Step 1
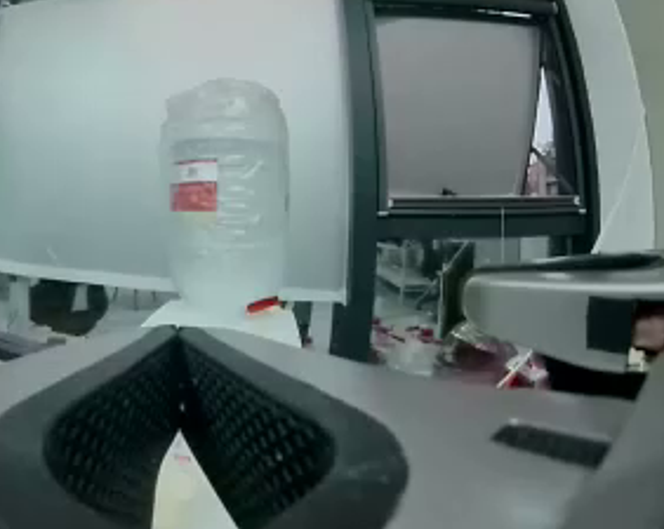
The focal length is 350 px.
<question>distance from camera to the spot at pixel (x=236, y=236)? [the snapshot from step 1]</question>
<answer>0.610 m</answer>
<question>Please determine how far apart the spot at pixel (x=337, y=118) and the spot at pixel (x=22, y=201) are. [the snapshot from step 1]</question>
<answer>1.271 m</answer>
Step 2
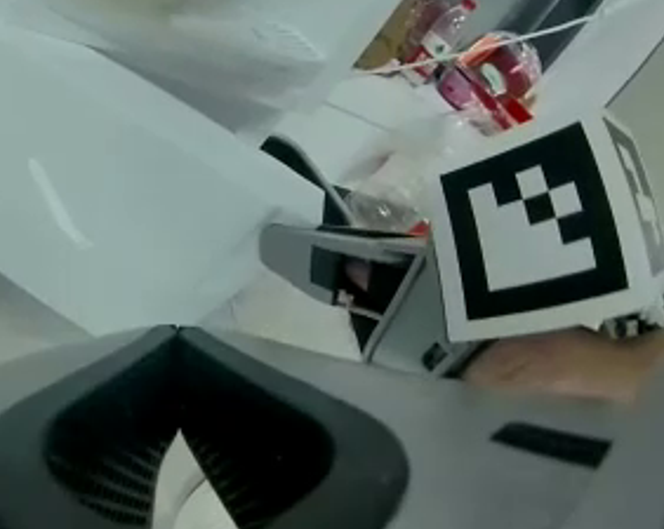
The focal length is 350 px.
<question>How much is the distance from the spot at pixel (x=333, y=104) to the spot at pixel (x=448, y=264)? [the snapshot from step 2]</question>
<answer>0.641 m</answer>
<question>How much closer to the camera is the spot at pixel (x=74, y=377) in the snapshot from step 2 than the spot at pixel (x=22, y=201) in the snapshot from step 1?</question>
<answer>0.957 m</answer>
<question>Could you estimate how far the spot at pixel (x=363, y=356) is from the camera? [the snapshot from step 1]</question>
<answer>1.209 m</answer>
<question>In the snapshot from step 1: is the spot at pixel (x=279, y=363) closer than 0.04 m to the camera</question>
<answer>no</answer>
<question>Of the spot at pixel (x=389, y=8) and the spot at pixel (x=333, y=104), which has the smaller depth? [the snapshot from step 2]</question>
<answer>the spot at pixel (x=389, y=8)</answer>
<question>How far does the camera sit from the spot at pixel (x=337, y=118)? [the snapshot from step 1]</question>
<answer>1.177 m</answer>
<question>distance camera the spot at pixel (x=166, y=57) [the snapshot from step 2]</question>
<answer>0.193 m</answer>
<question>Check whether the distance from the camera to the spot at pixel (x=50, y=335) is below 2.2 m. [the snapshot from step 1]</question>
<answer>yes</answer>
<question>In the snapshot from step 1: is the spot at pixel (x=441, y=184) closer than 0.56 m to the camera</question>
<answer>no</answer>
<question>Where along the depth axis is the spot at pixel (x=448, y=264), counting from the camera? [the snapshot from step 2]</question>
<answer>0.138 m</answer>
